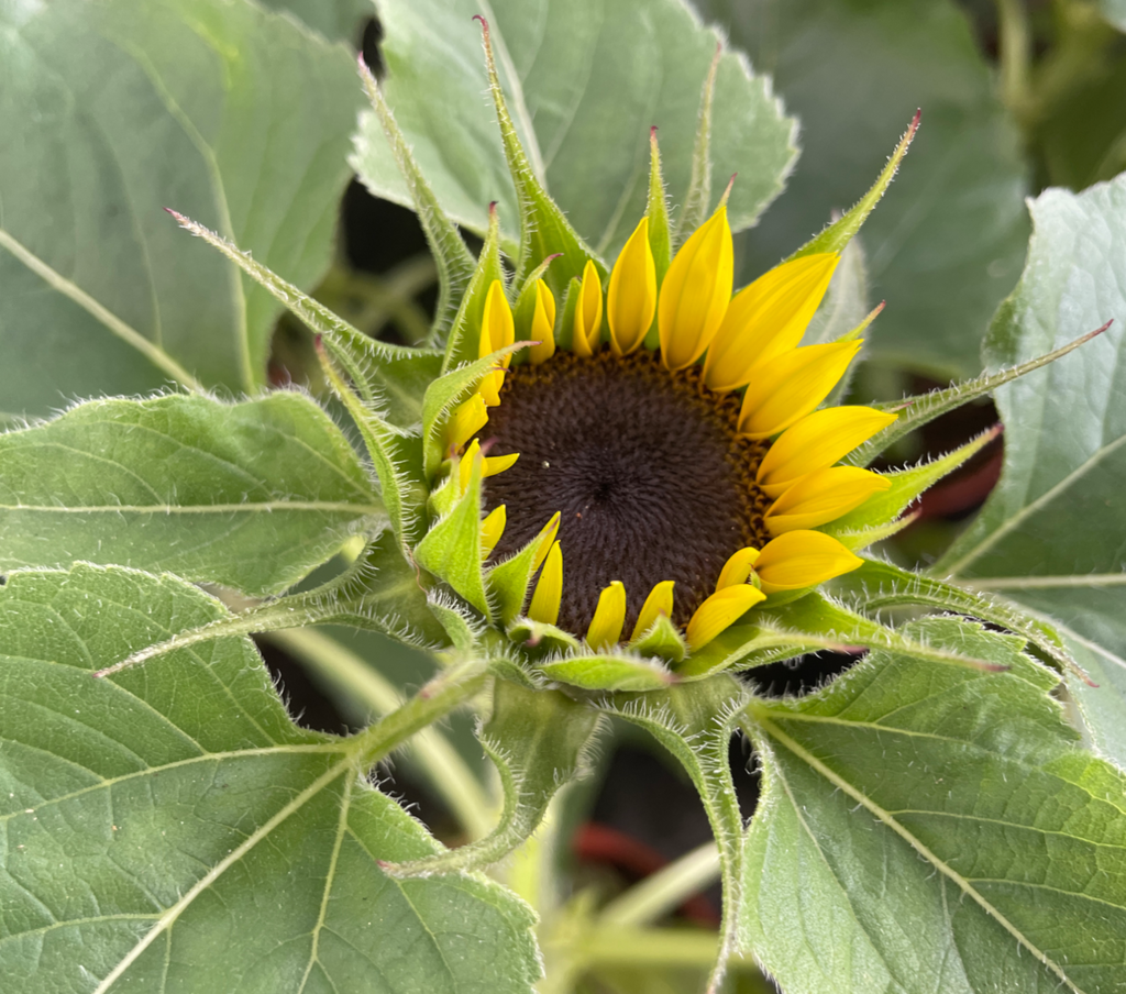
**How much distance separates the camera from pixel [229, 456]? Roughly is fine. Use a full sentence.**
From the viewpoint of this photo, pixel [229, 456] is 249 mm away.

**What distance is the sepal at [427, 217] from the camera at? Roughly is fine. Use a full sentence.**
Along the camera's viewing axis, the sepal at [427, 217] is 242 mm out.

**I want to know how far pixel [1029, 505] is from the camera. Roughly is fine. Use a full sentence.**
From the lens, pixel [1029, 505] is about 282 mm away.

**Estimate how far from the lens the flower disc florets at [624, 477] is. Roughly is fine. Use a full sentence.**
The depth of the flower disc florets at [624, 477] is 261 mm.

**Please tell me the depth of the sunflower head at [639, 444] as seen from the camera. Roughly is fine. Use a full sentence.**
The estimated depth of the sunflower head at [639, 444] from the camera is 268 mm.

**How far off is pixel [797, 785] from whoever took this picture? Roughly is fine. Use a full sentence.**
In this image, the depth of pixel [797, 785] is roughly 248 mm.

